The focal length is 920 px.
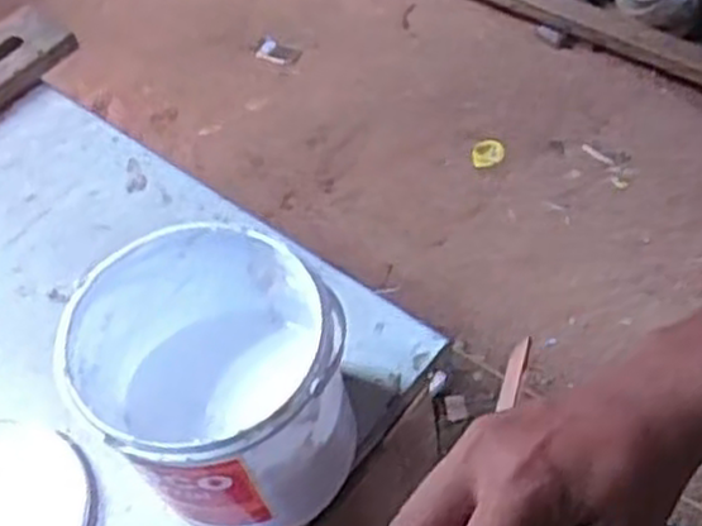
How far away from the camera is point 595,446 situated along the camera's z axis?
334 millimetres

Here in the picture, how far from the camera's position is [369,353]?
2.736 feet

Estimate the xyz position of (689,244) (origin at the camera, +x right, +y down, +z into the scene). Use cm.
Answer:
(64.3, -3.7, 169.0)

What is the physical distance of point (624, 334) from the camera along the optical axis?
1.63 m

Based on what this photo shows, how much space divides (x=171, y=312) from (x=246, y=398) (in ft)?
0.29

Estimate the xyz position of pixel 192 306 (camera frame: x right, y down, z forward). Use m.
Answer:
(-0.119, 0.036, 0.735)

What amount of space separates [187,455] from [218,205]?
15.80 inches

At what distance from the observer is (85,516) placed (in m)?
0.77

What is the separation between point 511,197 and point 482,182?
0.246ft

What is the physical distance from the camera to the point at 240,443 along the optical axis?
59.7 centimetres

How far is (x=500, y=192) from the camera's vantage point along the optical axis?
1.88 metres

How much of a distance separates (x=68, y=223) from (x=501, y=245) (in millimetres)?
1016

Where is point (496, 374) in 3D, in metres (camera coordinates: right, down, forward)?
(0.260, 0.200, 1.614)

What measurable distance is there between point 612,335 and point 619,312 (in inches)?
2.05

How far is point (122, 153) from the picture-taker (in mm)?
994

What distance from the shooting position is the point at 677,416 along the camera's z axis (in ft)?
1.14

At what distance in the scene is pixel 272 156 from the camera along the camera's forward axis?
204.7 centimetres
